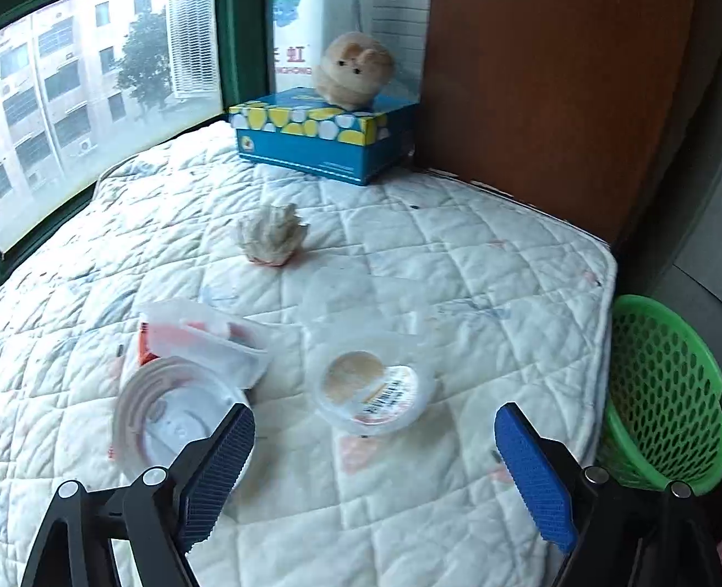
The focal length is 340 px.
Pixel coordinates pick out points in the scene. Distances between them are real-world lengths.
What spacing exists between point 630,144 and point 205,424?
48.0cm

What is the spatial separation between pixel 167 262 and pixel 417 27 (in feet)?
3.470

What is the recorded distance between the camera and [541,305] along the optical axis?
0.270 m

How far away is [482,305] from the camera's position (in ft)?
0.887

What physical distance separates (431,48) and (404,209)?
217 mm

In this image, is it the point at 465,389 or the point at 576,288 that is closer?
the point at 465,389

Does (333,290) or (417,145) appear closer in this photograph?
(333,290)

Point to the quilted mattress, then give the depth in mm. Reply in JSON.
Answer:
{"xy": [428, 250], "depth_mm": 320}

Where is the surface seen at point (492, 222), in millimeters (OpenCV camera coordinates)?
(148, -82, 358)

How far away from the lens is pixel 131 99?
45.1 centimetres

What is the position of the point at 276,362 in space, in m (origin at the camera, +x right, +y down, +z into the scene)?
(-0.061, 0.049, 0.234)

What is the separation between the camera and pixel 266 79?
0.644 meters

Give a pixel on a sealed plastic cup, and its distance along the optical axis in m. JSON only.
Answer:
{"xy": [373, 391], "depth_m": 0.195}

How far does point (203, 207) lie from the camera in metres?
0.383

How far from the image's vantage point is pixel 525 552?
0.443ft

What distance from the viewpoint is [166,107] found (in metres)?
0.527

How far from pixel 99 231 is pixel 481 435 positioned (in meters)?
0.510

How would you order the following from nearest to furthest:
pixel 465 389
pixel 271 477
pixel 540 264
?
1. pixel 271 477
2. pixel 465 389
3. pixel 540 264

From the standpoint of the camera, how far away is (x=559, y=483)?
61 mm
